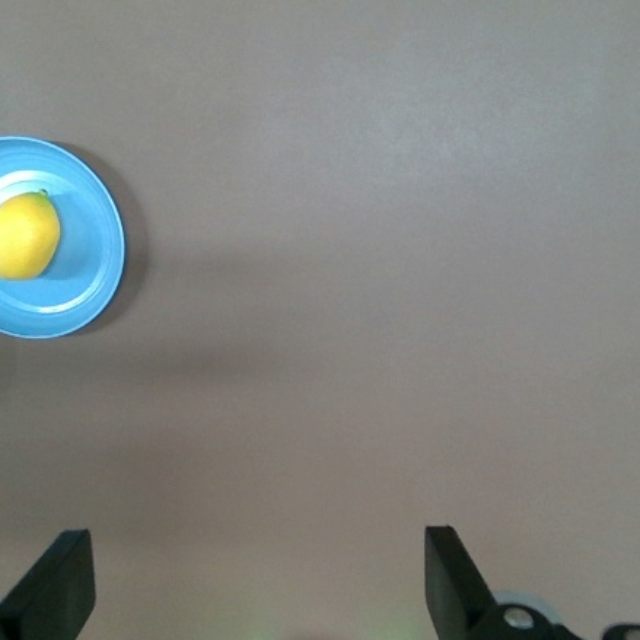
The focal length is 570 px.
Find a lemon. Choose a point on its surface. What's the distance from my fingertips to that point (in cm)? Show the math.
Where the fingertips would meet: pixel (261, 535), depth ≈ 16.4 cm
Lemon: pixel (21, 235), depth ≈ 51.5 cm
Forward = object depth - fingertip depth = 51.5 - 16.4 = 35.1 cm
Right of the fingertips ≈ -24.4 cm
Down from the fingertips ≈ -14.7 cm
Straight-line distance = √(forward² + right² + down²) = √(35.1² + (-24.4)² + (-14.7)²) = 45.2 cm
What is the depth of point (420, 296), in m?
0.589
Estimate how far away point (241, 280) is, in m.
0.591
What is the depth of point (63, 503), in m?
0.665
